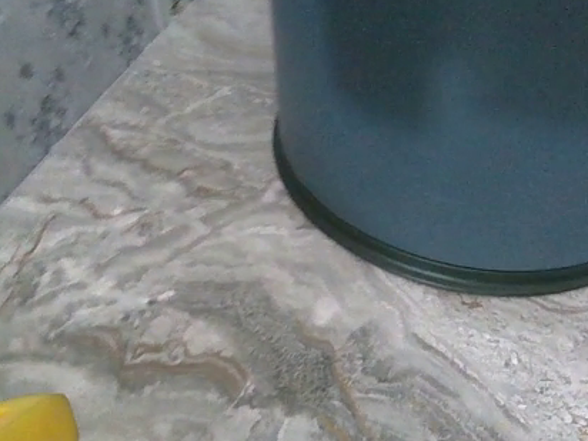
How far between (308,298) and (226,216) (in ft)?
0.223

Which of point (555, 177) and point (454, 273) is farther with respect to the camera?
point (454, 273)

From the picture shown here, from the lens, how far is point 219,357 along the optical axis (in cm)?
23.9

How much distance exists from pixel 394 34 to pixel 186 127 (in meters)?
0.188

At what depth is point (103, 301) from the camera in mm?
262

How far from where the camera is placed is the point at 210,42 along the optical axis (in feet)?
1.347

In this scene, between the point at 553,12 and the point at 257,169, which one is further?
the point at 257,169

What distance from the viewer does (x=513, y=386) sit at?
22.0cm

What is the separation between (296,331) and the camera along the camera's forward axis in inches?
9.64

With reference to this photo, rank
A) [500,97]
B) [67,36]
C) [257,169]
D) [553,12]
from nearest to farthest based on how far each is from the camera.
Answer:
[553,12]
[500,97]
[257,169]
[67,36]

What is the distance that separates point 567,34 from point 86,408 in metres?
0.220

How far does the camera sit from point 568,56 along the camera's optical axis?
0.167m

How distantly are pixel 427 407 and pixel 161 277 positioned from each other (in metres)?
0.134

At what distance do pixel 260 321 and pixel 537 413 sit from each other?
0.395 feet

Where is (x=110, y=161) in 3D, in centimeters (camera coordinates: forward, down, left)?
(32.8, -3.3, 10.3)

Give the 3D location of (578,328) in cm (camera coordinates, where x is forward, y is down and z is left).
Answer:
(23.5, 4.8, -12.5)

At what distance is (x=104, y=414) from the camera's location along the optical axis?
226 millimetres

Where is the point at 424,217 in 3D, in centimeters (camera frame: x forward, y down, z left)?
(23.4, -0.1, -5.5)

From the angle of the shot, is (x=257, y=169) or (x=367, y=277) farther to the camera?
(x=257, y=169)

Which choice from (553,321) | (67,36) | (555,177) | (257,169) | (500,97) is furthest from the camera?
(67,36)

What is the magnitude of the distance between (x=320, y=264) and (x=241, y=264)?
38 mm

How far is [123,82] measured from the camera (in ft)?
1.252

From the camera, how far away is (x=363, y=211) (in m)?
0.254
